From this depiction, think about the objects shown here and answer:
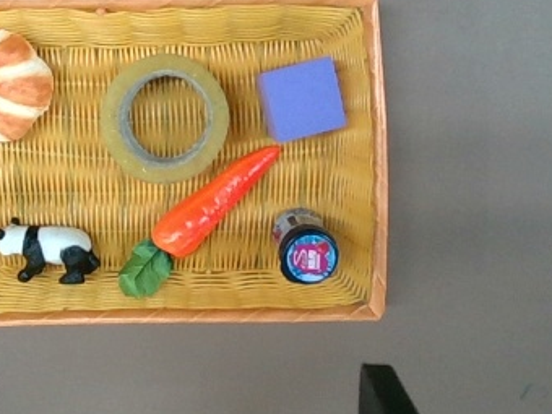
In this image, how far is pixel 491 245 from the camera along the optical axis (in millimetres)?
644

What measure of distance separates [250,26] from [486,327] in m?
0.38

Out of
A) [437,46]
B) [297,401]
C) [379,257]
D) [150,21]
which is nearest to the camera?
[150,21]

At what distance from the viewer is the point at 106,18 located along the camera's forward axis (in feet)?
1.69

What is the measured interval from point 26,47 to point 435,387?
51.4 centimetres

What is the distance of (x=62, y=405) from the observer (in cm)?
62.7

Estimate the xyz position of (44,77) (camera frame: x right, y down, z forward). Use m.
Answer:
(-0.201, -0.113, 0.525)

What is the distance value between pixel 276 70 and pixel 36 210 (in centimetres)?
26.3

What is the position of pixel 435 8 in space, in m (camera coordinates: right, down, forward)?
(0.149, -0.186, 0.592)

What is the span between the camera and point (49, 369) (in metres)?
0.62

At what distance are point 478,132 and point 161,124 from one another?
30.3cm

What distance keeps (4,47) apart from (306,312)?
34.7cm

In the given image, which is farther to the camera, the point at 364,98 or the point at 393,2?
the point at 393,2

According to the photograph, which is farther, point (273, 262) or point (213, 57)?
point (273, 262)

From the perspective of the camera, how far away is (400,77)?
1.971ft

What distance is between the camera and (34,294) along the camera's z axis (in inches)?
22.07

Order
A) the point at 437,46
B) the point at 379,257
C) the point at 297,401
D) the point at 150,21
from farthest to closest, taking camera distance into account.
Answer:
1. the point at 297,401
2. the point at 437,46
3. the point at 379,257
4. the point at 150,21

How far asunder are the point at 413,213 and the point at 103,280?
0.998ft

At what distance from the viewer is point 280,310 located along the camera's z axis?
0.56 m

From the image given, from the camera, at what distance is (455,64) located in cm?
60.4

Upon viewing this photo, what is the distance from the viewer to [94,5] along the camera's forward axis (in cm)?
49.8

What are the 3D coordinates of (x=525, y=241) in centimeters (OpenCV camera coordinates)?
(24.3, 3.2, 64.7)

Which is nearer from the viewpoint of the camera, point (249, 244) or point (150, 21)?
point (150, 21)
